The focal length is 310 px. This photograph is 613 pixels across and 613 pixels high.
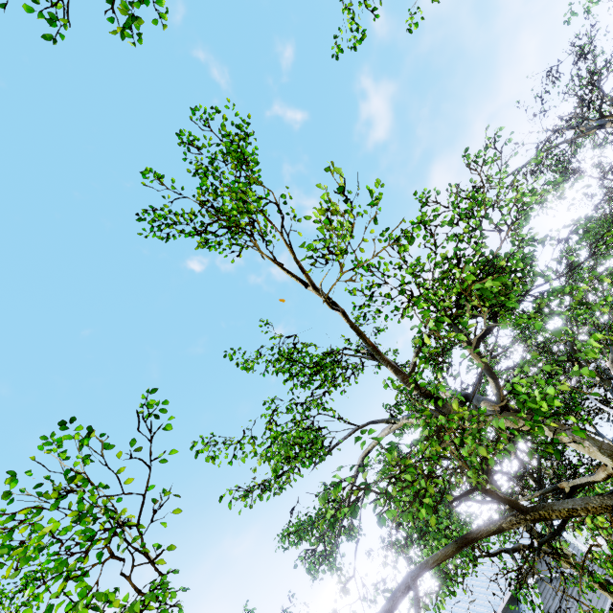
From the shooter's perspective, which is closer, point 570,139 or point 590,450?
point 590,450

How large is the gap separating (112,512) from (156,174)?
6648 millimetres

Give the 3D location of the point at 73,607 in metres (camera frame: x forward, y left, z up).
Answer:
(3.23, 2.46, -3.17)

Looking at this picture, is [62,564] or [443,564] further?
[443,564]

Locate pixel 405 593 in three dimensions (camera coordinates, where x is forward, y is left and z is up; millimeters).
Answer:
(5762, -1864, -5393)

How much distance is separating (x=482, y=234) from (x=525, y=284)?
1.69 meters

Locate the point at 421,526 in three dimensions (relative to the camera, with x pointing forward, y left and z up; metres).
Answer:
(8.04, -3.03, -5.77)

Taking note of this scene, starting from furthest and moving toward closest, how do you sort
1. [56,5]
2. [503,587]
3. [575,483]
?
[503,587], [575,483], [56,5]

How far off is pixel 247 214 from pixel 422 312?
3.64 metres

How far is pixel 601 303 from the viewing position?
6.38 metres

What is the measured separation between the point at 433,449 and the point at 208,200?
756 cm

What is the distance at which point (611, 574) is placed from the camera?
7137mm

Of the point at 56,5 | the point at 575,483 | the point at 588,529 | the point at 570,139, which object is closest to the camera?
the point at 56,5

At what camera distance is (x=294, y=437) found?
21.9 feet

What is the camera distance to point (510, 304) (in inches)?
130

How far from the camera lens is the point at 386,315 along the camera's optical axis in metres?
8.34

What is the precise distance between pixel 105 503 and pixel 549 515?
25.3 feet

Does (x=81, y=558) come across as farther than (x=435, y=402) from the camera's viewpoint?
No

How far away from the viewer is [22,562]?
348 centimetres

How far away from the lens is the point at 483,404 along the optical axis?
7613mm

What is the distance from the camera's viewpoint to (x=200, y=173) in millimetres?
7281

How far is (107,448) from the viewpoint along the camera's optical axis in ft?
14.7

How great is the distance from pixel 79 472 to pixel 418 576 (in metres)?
6.21
